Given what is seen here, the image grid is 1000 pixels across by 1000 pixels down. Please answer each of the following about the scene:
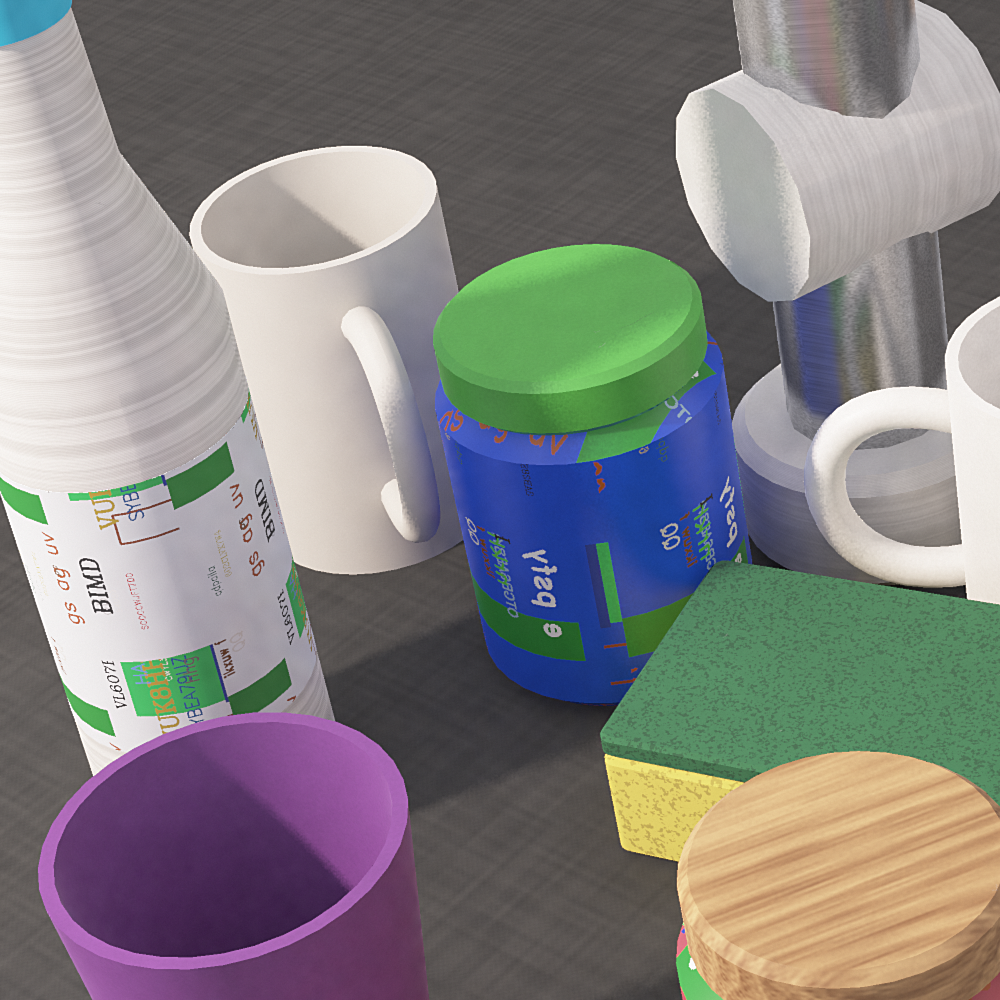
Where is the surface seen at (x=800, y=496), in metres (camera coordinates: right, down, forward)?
(0.076, -0.001, 0.720)

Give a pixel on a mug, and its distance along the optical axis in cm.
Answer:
(971, 460), 66.1 cm

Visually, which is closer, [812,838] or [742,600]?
[812,838]

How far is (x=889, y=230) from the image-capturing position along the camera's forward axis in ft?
2.234

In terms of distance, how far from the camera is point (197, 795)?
1.873ft

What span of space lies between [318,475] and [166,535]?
0.135 metres

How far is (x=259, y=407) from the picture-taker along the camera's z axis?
2.473 ft

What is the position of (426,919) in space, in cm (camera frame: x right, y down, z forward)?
(-1.7, 9.7, 66.0)

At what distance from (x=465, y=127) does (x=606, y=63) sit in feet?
0.194

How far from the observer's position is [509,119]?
978mm

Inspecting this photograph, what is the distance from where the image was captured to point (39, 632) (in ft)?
2.553

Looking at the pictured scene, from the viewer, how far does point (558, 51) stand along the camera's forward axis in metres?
1.014

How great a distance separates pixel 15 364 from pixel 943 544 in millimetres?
248

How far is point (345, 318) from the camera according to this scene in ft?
2.384

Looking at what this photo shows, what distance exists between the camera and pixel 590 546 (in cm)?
67.6

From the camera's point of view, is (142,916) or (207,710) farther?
(207,710)

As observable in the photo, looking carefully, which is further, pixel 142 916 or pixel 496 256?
pixel 496 256
